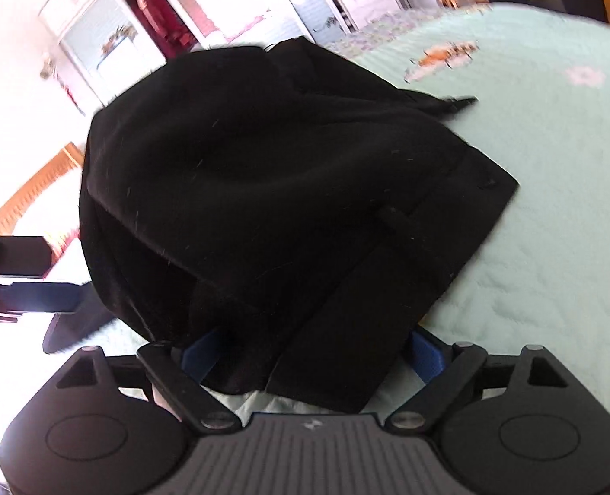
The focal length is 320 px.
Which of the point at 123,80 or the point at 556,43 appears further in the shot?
the point at 123,80

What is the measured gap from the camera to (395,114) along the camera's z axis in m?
0.180

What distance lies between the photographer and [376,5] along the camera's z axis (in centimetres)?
170.5

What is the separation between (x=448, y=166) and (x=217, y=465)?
7.17 inches

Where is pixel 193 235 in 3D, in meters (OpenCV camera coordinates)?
(-0.045, -0.005, 0.125)

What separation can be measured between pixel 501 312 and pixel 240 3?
2421 millimetres

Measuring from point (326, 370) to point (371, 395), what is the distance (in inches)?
0.78

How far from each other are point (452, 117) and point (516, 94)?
0.239 ft

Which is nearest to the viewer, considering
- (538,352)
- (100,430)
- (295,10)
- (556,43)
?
(100,430)

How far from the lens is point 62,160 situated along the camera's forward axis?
1.570 m

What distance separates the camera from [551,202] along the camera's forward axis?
5.42 inches

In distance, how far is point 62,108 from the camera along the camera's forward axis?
174.0 centimetres

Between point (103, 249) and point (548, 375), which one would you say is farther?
point (103, 249)

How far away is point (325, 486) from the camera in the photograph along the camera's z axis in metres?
0.042

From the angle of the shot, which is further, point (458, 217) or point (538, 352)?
point (458, 217)

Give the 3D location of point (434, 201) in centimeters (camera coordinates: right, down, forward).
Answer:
(6.9, -2.5, 16.3)

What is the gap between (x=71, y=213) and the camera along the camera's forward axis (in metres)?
1.165

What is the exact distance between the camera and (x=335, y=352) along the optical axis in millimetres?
119

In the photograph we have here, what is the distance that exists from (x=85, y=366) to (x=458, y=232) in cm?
15.7

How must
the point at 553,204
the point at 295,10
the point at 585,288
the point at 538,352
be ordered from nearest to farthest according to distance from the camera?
the point at 538,352 → the point at 585,288 → the point at 553,204 → the point at 295,10

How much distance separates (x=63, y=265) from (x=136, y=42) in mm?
1967

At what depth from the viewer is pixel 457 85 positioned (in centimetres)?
30.3

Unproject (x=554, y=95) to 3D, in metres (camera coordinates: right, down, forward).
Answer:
(0.220, -0.137, 0.198)
